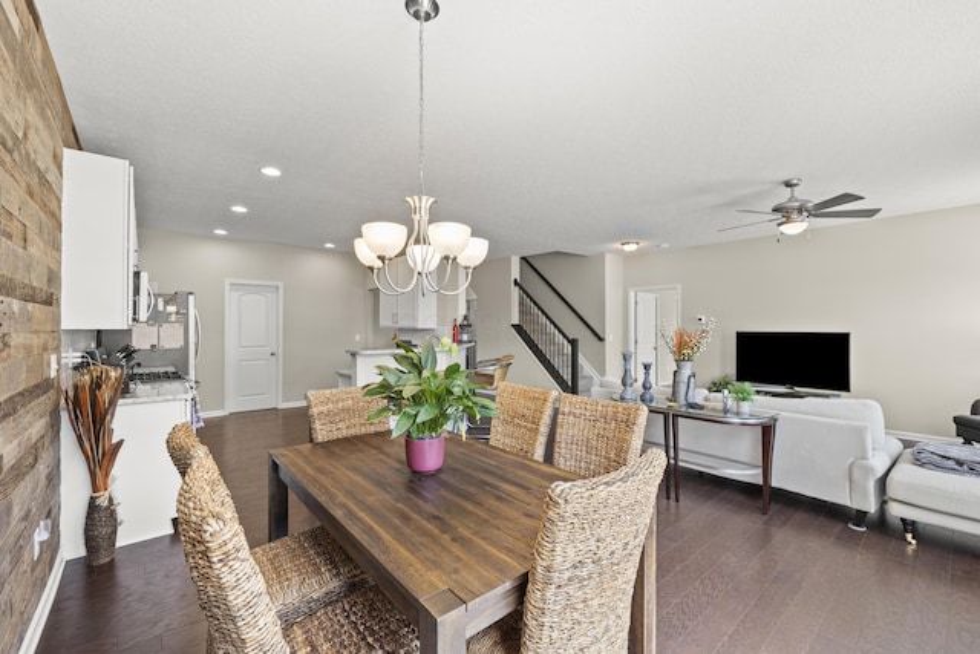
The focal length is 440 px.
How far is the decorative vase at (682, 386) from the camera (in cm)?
355.1
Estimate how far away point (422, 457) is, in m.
1.730
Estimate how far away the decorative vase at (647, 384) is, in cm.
372.9
